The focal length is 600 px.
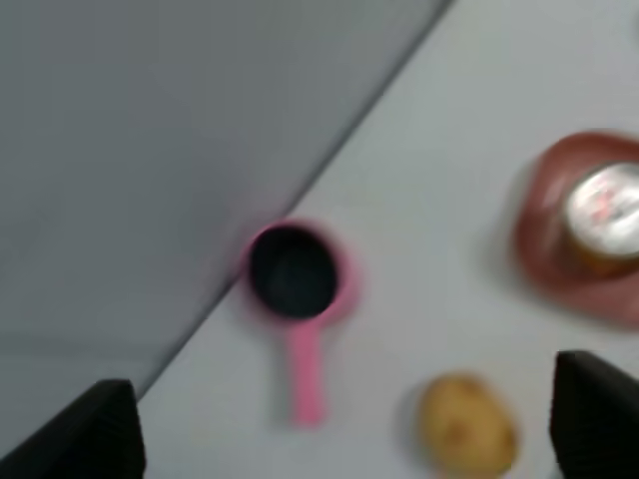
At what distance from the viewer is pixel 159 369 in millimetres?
542

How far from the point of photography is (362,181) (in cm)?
52.3

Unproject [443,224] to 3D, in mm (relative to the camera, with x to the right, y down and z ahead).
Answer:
(97, -16, 492)

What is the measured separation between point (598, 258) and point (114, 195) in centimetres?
32.2

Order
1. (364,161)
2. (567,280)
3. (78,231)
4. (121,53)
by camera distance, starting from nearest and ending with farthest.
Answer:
(121,53) → (78,231) → (567,280) → (364,161)

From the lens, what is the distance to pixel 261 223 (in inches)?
20.42

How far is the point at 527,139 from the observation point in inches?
19.17

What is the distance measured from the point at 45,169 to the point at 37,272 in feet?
0.24

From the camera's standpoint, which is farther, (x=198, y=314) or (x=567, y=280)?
(x=198, y=314)

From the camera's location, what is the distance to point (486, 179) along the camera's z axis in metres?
0.49

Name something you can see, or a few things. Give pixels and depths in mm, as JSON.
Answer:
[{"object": "pink pot", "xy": [296, 289], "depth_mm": 471}, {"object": "potato", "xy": [466, 424], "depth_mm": 400}, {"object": "can", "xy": [603, 215], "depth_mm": 410}]

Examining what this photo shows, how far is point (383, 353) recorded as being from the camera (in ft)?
1.58

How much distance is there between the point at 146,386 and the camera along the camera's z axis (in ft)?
1.78

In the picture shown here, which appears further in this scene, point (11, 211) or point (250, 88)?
point (250, 88)

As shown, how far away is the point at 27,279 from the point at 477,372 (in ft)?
1.04

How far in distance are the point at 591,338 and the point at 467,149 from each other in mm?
175

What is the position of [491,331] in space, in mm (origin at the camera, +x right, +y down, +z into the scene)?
(127, 67, 461)

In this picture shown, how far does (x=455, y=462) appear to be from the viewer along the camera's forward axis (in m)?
0.39
